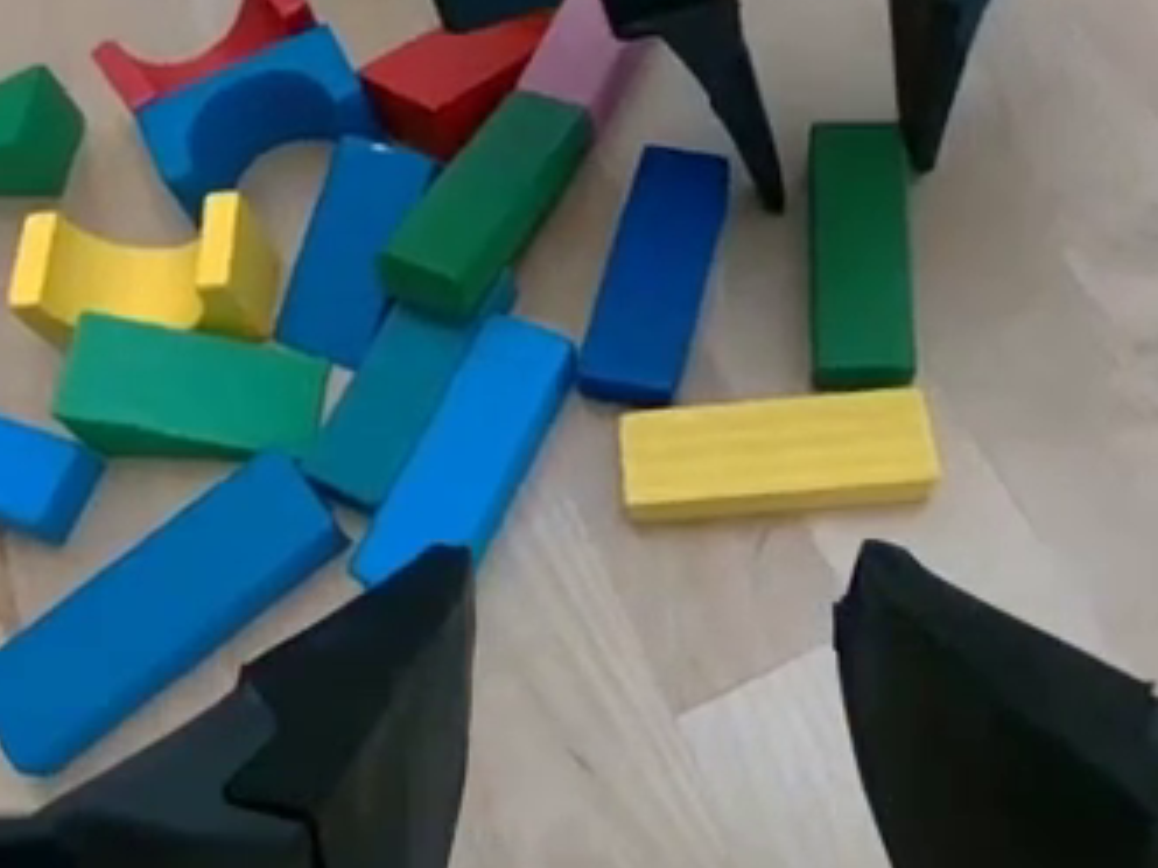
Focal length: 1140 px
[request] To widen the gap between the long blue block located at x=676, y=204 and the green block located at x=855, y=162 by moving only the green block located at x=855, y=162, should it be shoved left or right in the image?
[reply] Right
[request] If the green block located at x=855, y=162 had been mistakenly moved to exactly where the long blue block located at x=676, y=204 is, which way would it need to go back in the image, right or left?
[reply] Right
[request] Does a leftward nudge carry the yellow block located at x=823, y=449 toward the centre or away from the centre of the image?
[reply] Toward the centre
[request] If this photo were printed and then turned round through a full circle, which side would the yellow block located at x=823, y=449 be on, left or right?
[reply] Right
